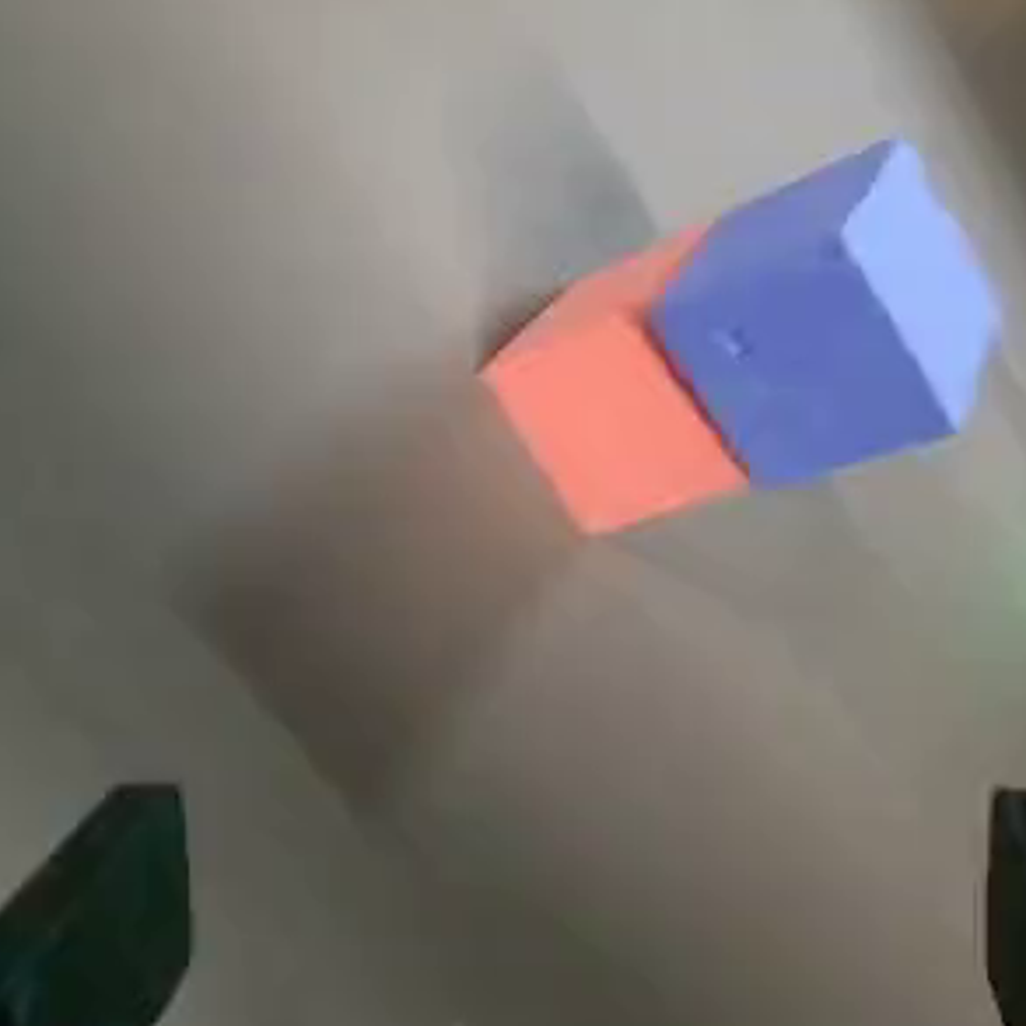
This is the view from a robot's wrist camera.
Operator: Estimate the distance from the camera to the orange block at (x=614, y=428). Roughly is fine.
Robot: 38 cm
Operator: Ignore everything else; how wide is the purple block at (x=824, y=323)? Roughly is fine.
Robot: 8 cm
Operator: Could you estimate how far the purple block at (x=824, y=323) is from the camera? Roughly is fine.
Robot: 33 cm
